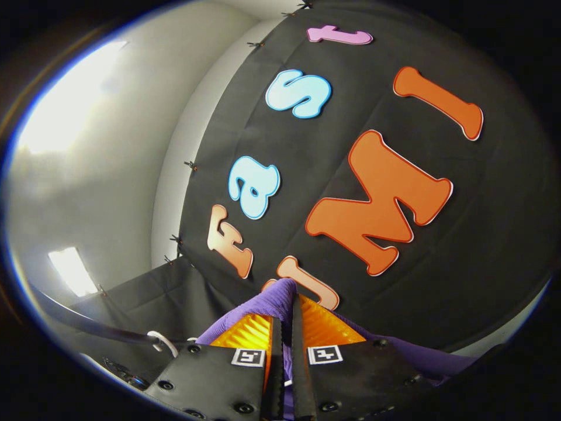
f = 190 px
I want to know how far pixel 220,234 is from the camera.
a. 0.48 m b. 0.81 m c. 1.35 m
b
What's the depth to pixel 213,193?
a. 0.35 m b. 1.24 m c. 0.82 m d. 0.54 m
c
Tell me how far into the scene pixel 337,335 sits, measured from the camera.
a. 0.03 m b. 0.07 m c. 0.04 m d. 0.05 m
b
Work out how far pixel 289,212 is from the camera's viewpoint.
a. 0.29 m b. 0.62 m c. 1.32 m
b
What's nearer the camera in this picture, pixel 186,284 or pixel 236,338?
a. pixel 236,338 b. pixel 186,284
a
Distance of pixel 165,214 from the lens?
a. 1.03 m b. 0.48 m c. 0.11 m d. 0.23 m
a
